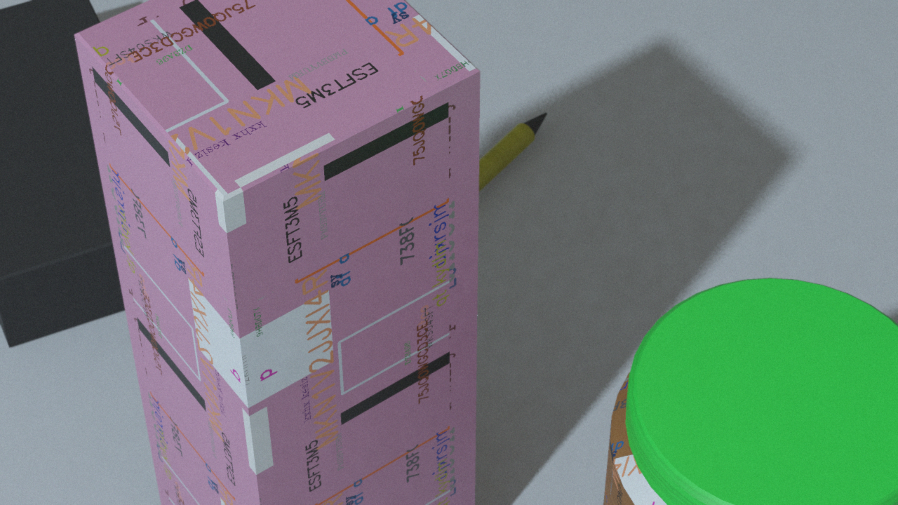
Where along the depth axis is the spot at pixel [772, 186], counting from the camera?
78.2 centimetres
Depth reading at the spot at pixel [484, 388]?
72.0 centimetres
Range to the spot at pixel [846, 405]?
52.6 centimetres
Depth of the spot at pixel [610, 332] from the viewer?
73.6 centimetres
camera to the spot at pixel [95, 414] distance pls
71.3 centimetres
How far from the spot at pixel [273, 399] is the spot at pixel [265, 223]?
6.7 centimetres
Camera distance of the spot at pixel [265, 223]?
50.3 centimetres
The spot at pixel [772, 186] from the spot at pixel [846, 405], distance?
26.5 centimetres
